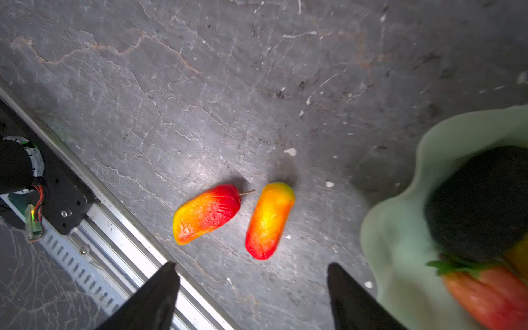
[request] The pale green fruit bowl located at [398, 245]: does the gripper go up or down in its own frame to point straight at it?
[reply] Down.
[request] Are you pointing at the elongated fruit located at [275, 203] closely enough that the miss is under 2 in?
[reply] Yes.
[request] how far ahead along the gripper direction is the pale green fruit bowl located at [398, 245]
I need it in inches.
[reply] 2.6 in.
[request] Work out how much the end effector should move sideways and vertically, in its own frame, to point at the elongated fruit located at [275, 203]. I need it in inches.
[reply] 0.8 in right / 0.8 in down.
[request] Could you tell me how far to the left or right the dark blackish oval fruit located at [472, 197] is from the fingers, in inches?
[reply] 6.9 in right.
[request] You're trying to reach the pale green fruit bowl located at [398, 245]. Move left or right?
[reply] Right.
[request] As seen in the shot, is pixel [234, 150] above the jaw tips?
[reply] Yes.
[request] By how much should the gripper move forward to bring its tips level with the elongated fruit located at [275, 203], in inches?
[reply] 3.1 in.
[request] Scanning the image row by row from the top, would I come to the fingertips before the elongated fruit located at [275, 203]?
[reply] No.
